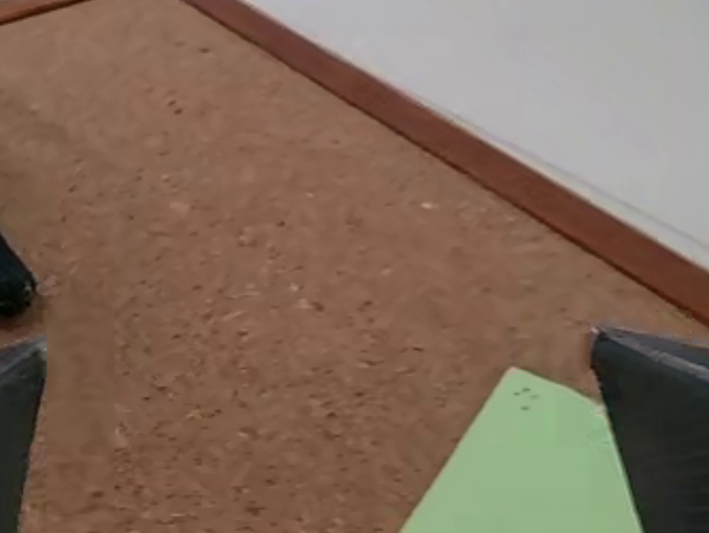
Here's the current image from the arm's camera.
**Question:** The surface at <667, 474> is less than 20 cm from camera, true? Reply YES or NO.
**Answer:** YES

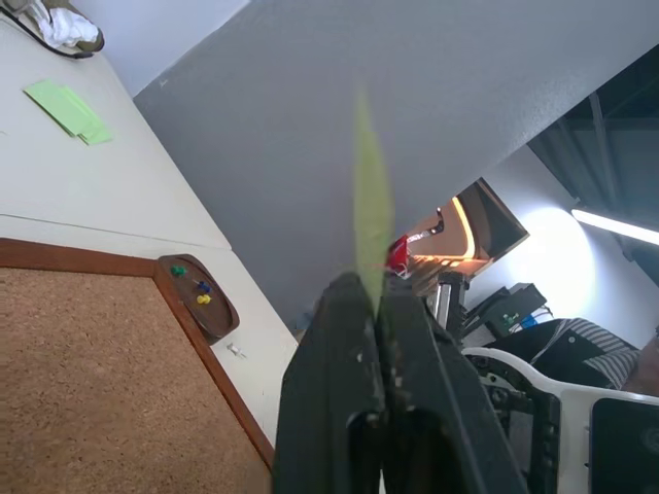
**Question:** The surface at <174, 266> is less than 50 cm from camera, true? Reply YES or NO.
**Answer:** YES

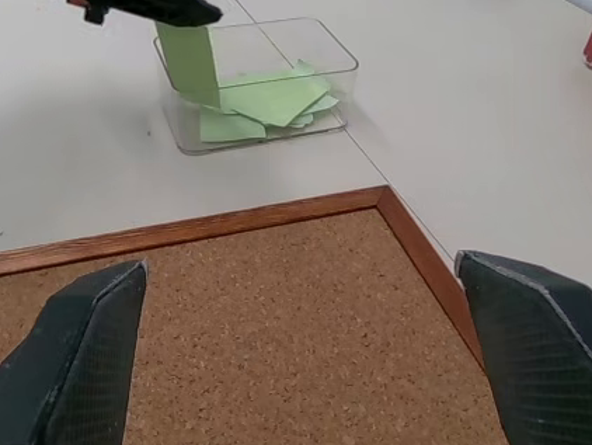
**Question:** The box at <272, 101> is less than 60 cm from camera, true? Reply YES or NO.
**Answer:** YES

